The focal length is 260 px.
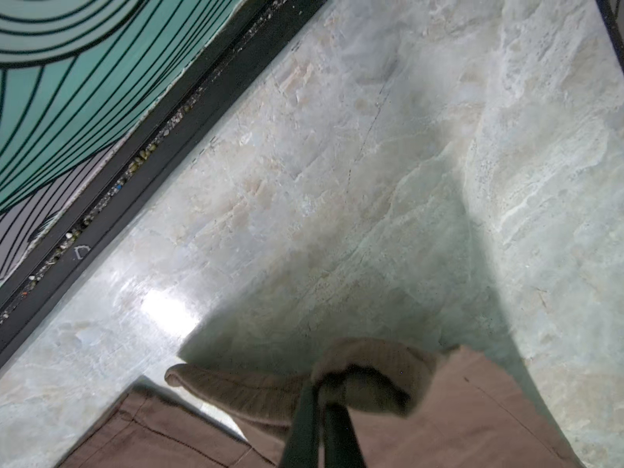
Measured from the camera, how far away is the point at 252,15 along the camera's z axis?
0.685 ft

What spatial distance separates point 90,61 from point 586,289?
1.358 feet

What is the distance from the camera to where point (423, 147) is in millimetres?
195

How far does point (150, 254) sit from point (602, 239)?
383mm

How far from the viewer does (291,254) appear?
203 millimetres

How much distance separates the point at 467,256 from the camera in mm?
221

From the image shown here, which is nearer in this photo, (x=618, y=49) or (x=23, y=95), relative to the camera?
(x=23, y=95)

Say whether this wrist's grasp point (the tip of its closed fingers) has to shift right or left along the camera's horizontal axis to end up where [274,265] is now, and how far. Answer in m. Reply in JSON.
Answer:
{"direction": "left", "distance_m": 0.030}

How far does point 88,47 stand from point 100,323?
16.9 centimetres

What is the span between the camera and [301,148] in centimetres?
18.6

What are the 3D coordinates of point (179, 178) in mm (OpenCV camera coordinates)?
(-90, -35, 182)

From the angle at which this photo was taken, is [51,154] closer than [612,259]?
Yes

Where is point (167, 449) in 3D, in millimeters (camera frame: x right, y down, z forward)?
(-125, 175, 225)

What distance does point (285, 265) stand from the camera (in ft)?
0.672

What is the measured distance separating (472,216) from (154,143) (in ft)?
0.885

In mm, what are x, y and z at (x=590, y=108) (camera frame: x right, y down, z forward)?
(218, -91, 203)

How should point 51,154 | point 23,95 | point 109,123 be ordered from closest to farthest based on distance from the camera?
point 23,95 → point 51,154 → point 109,123

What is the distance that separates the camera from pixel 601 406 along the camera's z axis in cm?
28.6

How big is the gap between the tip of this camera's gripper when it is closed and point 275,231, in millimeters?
122

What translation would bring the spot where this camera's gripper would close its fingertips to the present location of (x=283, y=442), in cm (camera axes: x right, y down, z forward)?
(-2.0, 7.9, 8.2)

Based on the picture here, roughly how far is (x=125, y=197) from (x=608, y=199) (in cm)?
41.5

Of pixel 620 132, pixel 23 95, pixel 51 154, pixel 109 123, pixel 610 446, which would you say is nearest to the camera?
pixel 23 95

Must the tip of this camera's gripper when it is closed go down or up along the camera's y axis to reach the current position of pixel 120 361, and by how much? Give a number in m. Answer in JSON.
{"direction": "down", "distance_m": 0.041}

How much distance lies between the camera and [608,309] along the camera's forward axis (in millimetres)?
253

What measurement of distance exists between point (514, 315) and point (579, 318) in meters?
0.074

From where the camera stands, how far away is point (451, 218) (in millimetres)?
211
